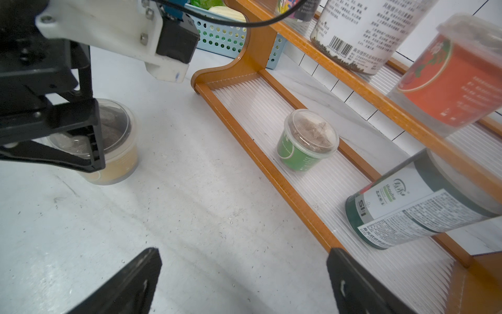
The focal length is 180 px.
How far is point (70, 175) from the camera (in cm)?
20.7
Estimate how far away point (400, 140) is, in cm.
43.3
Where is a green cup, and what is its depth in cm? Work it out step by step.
Location: (309, 141)
Edge pixels: (284, 127), (325, 158)
Span in pixels = √((325 - 284)² + (158 - 127)²) = 51 px
Real span ≈ 6.7 cm
Distance = focal length · real span / span in pixels = 180 · 6.7 / 51 = 23.6 cm
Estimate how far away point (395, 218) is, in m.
0.198
